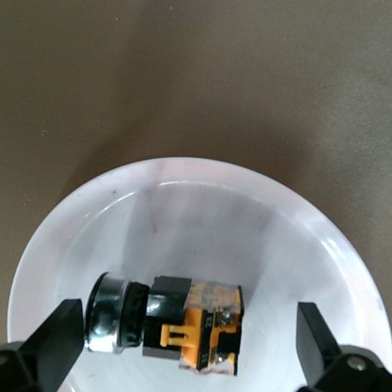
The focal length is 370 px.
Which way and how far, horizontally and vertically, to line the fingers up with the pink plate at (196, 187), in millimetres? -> Right 1mm, up 53mm.
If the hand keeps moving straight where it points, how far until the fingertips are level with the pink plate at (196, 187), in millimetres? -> Roughly 19mm.
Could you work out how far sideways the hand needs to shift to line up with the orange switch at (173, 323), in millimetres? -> Left 7mm.
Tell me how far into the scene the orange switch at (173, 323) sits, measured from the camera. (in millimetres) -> Roughly 149mm.
